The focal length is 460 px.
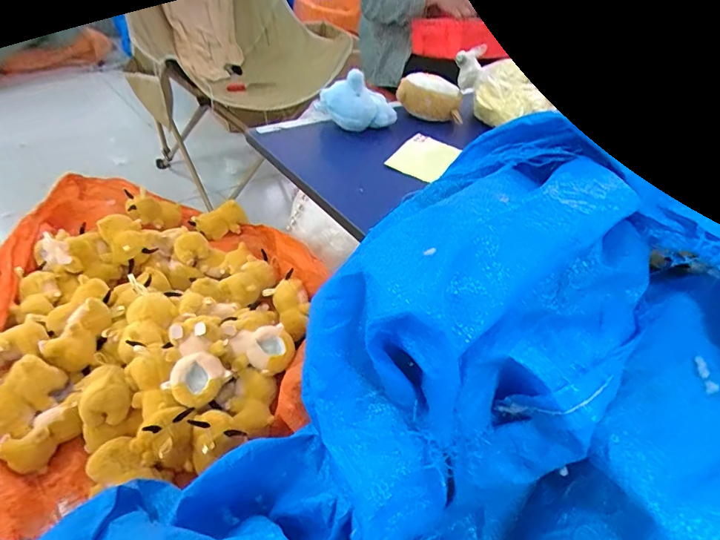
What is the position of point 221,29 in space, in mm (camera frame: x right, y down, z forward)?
(-461, -800, 1518)

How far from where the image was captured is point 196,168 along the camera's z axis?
1.609 metres

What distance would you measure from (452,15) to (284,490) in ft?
4.311

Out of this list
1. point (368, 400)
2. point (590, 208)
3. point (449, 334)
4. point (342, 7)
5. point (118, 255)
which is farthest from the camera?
point (342, 7)

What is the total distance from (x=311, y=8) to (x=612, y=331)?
2488mm

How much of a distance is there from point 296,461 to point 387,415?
0.239m

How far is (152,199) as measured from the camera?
1.210 metres

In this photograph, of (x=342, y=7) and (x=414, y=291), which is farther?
(x=342, y=7)

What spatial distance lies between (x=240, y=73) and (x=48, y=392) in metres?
1.115

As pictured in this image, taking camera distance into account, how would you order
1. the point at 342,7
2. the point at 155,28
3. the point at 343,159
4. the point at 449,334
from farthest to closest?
the point at 342,7 > the point at 155,28 > the point at 343,159 > the point at 449,334

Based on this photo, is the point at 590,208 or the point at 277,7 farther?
the point at 277,7

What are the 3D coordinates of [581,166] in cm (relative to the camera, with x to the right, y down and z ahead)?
(18.5, -8.6, 38.0)

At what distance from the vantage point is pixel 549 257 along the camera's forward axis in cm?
31.2

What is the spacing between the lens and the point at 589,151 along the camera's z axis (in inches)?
16.31

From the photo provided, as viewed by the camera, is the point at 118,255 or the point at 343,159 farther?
the point at 118,255

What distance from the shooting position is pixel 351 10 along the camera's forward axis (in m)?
2.486

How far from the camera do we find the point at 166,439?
0.722 m

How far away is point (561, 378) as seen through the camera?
29.4cm

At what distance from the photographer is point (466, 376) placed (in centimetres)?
31.1

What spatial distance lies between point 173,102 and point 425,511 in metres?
1.316

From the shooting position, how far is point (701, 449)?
1.083ft

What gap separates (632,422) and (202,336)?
671 mm

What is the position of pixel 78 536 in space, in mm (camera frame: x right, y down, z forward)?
(-250, 237, 405)
